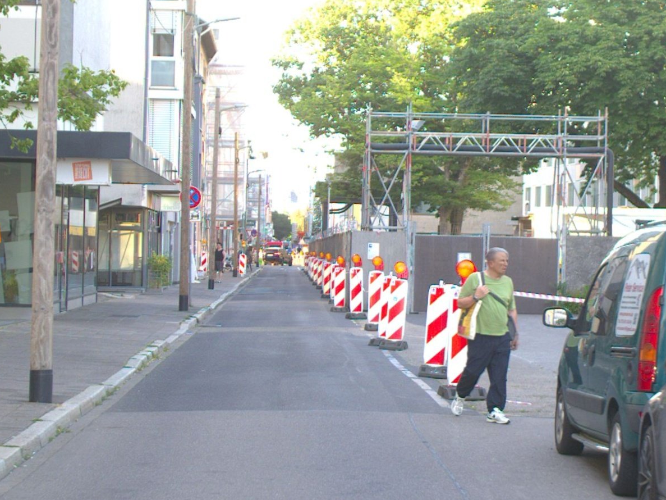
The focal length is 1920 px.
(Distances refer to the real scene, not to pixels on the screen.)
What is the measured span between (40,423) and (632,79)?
5666 centimetres

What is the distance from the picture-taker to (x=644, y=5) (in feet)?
234

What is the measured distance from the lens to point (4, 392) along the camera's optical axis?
18.9 m

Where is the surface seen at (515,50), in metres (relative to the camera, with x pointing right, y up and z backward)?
(6.87, 7.44, -72.57)

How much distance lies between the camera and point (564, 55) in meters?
70.8

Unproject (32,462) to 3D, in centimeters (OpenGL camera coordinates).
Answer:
(-216, -151, -1379)

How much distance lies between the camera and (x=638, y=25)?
71654mm

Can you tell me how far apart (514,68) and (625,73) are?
4.13m

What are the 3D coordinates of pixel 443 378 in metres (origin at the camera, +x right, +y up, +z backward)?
(1.42, -1.63, -24.67)

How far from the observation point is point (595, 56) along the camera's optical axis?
2777 inches

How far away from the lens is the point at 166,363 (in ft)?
87.8

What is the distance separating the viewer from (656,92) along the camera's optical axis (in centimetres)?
7818

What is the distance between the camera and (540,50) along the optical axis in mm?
73877

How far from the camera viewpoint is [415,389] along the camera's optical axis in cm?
2174
